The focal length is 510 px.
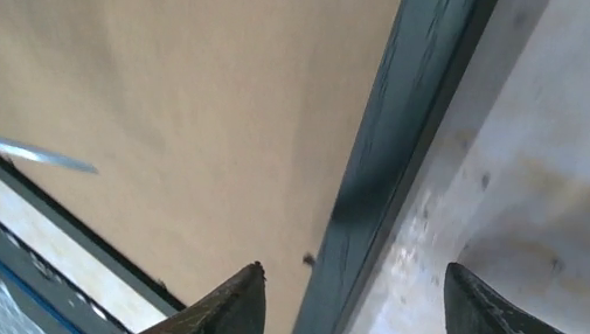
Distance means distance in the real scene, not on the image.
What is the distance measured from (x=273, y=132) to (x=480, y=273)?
74 millimetres

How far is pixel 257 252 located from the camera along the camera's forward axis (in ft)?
0.63

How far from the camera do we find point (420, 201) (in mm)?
143

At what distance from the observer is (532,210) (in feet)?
0.40

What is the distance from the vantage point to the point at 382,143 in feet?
0.42

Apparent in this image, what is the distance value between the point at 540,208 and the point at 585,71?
1.43 inches

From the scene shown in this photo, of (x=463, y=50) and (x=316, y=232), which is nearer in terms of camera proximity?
(x=463, y=50)

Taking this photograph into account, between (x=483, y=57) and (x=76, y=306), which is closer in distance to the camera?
(x=483, y=57)

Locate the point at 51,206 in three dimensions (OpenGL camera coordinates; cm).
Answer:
(-13.4, -2.3, -30.3)

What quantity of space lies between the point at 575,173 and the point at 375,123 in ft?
0.16

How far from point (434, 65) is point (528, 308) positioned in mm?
77

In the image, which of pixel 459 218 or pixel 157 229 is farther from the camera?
pixel 157 229

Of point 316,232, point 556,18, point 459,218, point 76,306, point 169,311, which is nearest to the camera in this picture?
point 556,18

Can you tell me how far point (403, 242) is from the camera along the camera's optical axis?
0.15 meters

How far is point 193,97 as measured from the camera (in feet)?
0.56

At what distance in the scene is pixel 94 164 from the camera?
0.25 meters

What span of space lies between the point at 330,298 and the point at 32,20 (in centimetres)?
15.5

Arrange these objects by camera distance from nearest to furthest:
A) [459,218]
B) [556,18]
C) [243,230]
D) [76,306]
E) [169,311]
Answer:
[556,18], [459,218], [243,230], [169,311], [76,306]

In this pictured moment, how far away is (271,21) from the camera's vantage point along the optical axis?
134mm

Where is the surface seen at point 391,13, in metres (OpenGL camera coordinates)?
(0.022, 0.034, -0.113)

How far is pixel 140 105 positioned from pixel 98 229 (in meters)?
0.11

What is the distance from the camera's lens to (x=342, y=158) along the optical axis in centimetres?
14.3

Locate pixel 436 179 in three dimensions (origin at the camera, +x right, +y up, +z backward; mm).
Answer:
(39, -3, -135)
